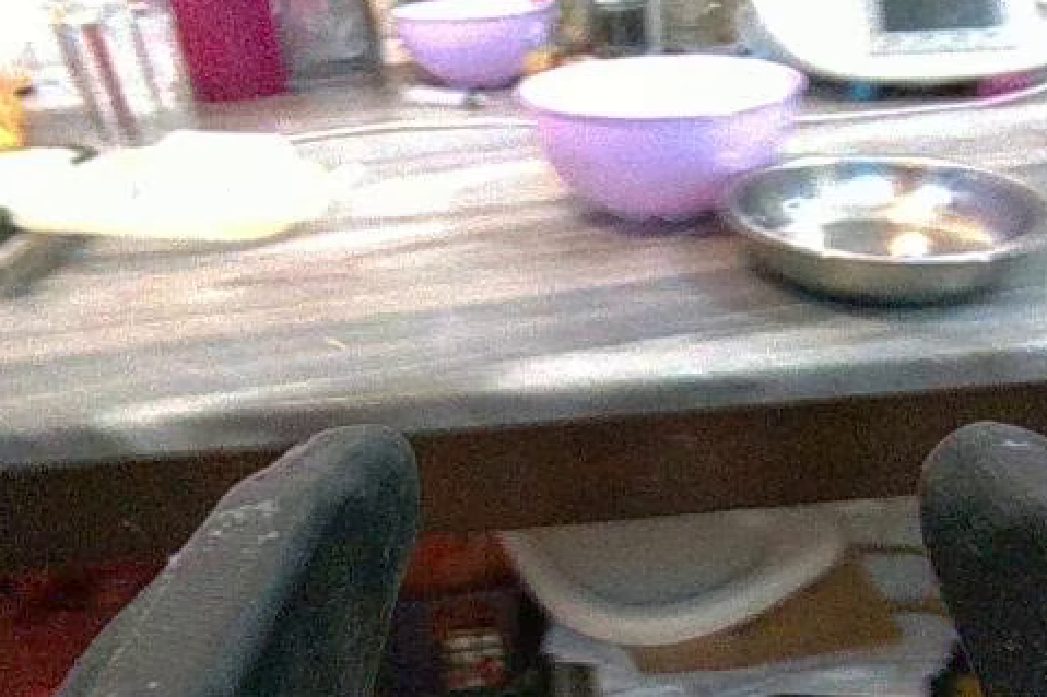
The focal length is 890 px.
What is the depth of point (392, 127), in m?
0.632
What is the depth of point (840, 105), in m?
0.644
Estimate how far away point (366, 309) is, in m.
0.374
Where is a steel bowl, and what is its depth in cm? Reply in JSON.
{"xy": [853, 228], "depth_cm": 40.8}
